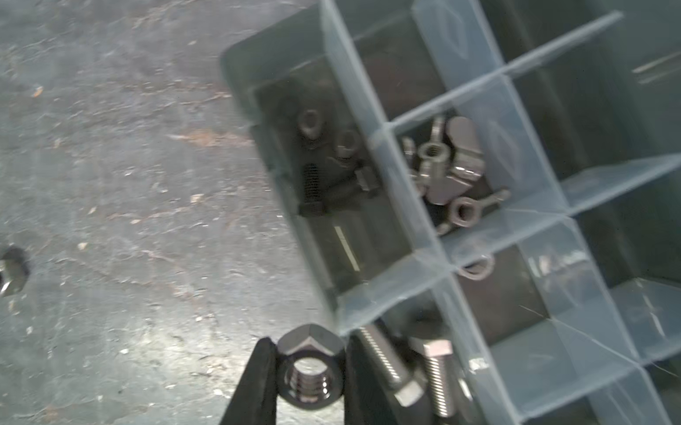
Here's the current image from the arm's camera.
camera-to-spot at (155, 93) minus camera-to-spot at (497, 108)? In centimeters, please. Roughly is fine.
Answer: Approximately 3 centimetres
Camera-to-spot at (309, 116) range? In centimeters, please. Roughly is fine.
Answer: Approximately 17 centimetres
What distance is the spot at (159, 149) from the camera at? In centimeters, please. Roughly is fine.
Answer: Approximately 20 centimetres
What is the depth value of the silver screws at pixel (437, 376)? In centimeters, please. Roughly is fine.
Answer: Approximately 19 centimetres
